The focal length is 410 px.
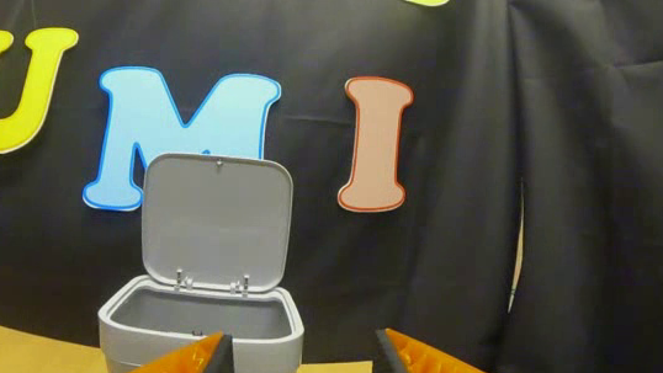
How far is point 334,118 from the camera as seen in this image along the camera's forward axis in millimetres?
740

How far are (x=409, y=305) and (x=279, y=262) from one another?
0.468 metres

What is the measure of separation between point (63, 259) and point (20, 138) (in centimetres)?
27.7

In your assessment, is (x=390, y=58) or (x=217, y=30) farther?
(x=390, y=58)

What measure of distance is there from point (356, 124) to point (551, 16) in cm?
54.6

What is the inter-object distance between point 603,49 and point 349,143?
0.578m

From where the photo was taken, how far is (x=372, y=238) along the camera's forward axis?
80.1cm

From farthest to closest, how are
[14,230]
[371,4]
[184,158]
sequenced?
1. [371,4]
2. [14,230]
3. [184,158]

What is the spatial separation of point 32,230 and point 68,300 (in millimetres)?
174

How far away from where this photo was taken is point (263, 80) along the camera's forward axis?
69.0 centimetres

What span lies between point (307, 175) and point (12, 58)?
26.69 inches

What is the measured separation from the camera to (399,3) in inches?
31.56

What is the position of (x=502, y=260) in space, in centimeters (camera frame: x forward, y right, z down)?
(80.1, 38.0, 18.8)

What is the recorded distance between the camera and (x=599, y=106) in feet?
2.040

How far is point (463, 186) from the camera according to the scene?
2.712 ft

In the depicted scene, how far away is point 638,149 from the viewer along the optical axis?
54.7 centimetres

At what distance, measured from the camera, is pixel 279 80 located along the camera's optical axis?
713 mm

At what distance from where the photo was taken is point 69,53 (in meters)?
0.603

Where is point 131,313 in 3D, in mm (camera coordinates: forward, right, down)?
(402, -235, 175)

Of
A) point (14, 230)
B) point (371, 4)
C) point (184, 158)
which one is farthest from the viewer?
point (371, 4)

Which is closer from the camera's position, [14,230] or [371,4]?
[14,230]

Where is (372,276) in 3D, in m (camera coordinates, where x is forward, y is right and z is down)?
(0.814, 0.090, 0.218)

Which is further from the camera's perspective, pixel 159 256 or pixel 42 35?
pixel 42 35
